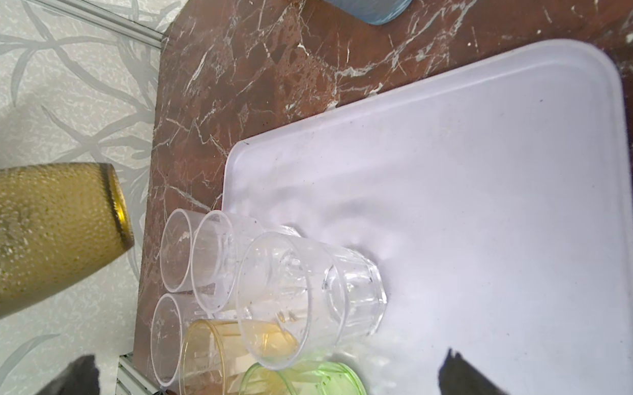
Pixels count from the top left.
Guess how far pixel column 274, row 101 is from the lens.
41.7 cm

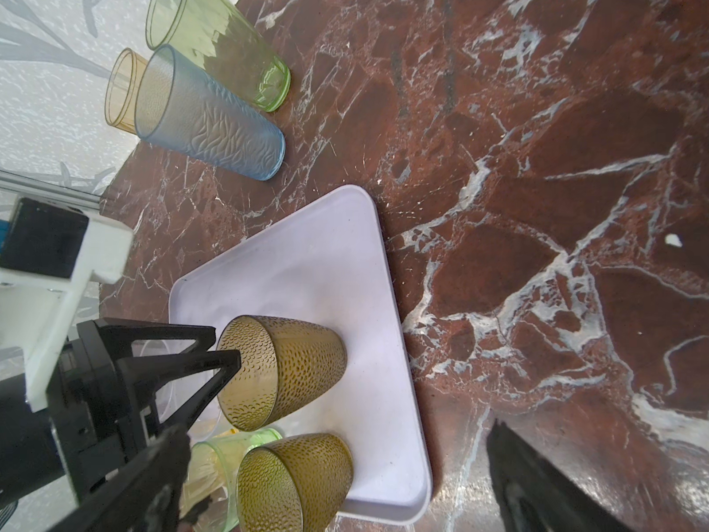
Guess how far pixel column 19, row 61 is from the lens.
48.2 cm

